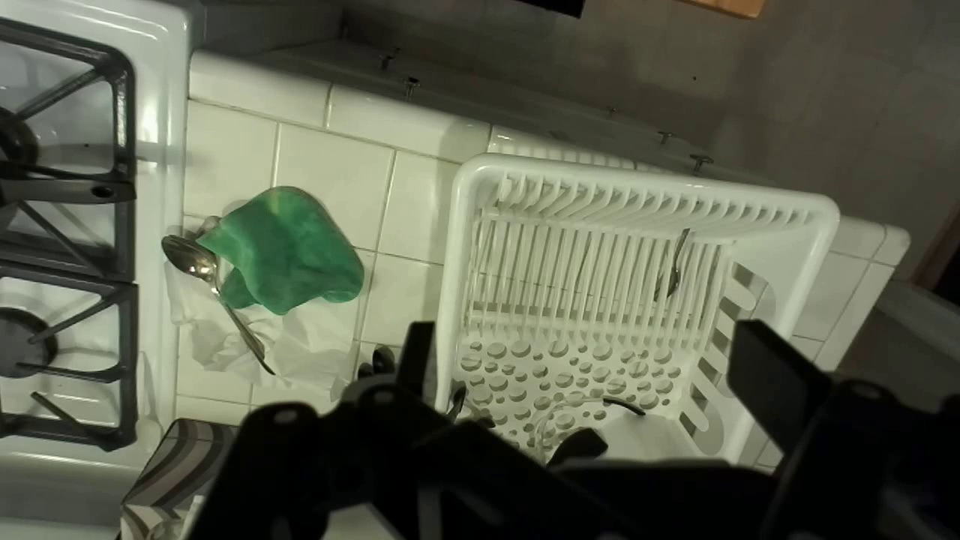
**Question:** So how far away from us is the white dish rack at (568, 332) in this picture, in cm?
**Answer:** 62.9

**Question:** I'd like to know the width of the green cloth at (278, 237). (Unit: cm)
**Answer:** 13.8

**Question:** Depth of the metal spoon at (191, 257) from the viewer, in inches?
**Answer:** 21.7

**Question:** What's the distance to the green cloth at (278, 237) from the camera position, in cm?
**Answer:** 55.5

